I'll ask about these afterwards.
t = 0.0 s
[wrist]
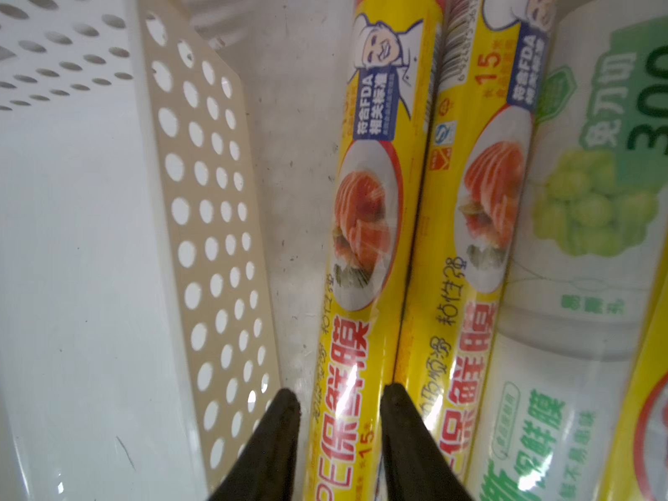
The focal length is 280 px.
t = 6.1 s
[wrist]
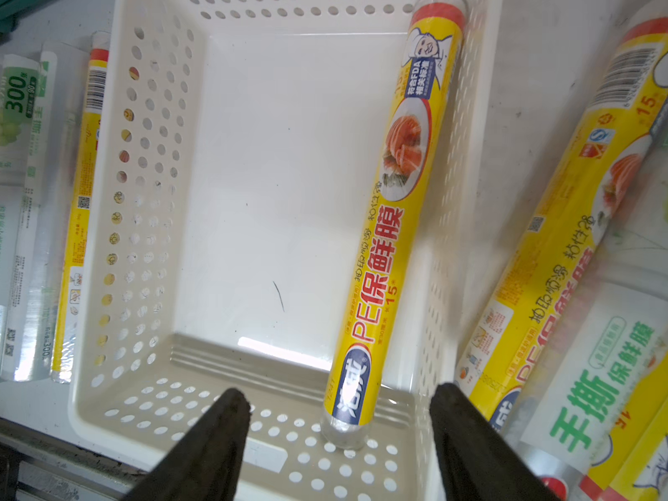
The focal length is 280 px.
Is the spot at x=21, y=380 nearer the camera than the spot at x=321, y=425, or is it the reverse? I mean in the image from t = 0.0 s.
The spot at x=321, y=425.
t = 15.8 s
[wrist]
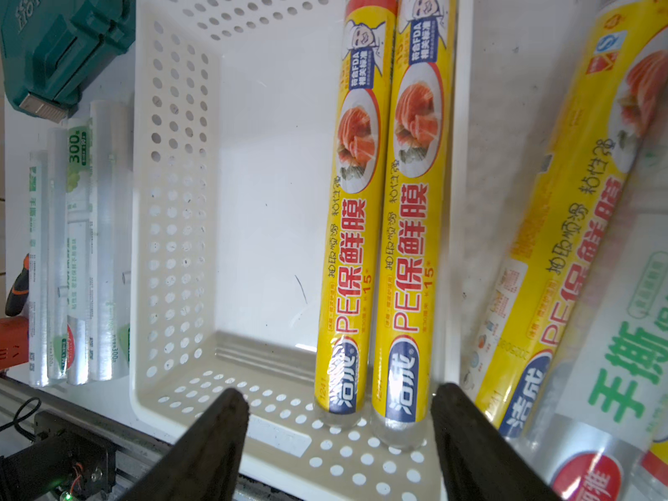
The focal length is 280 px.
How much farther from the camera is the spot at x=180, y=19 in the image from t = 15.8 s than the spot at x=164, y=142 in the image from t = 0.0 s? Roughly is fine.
153 millimetres.
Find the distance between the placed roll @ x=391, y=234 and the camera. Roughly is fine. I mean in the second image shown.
198 millimetres.
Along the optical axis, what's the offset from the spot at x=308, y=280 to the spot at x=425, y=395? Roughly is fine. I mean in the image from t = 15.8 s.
-69 millimetres.
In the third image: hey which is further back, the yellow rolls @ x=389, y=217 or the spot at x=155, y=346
The spot at x=155, y=346.
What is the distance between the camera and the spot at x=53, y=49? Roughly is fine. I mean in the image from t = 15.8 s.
352 millimetres.
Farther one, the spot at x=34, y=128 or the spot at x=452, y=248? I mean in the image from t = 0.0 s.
The spot at x=34, y=128.
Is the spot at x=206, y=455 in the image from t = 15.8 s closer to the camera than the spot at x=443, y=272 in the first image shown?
Yes.
